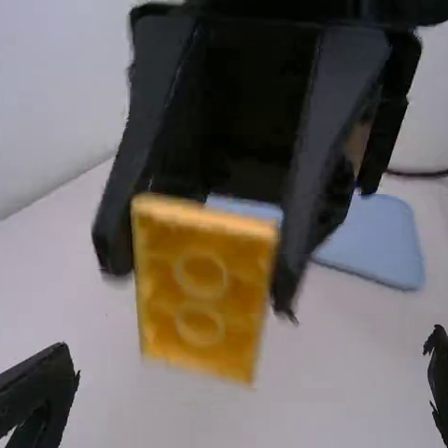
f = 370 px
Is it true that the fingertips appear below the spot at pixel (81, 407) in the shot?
no
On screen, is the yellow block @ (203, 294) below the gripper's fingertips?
no
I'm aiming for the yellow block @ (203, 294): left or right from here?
left
